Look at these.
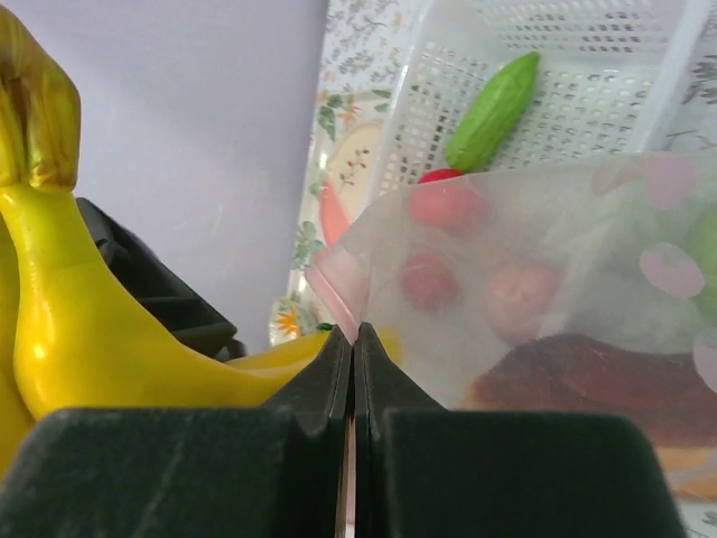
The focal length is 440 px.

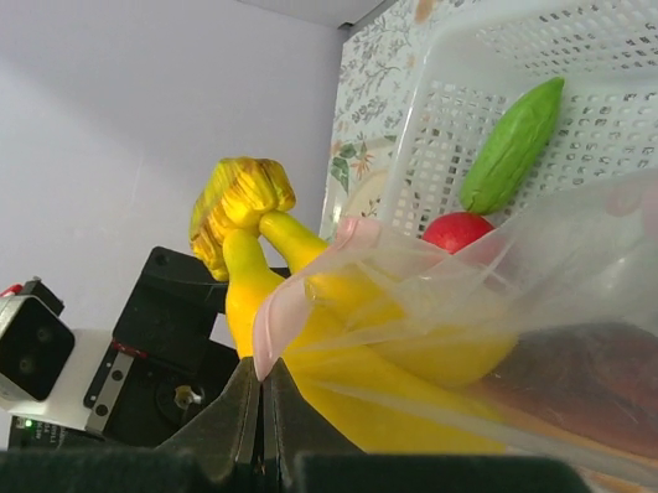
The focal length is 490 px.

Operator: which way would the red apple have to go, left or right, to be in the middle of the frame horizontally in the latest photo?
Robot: Left.
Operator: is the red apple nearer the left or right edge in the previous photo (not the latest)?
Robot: Right.
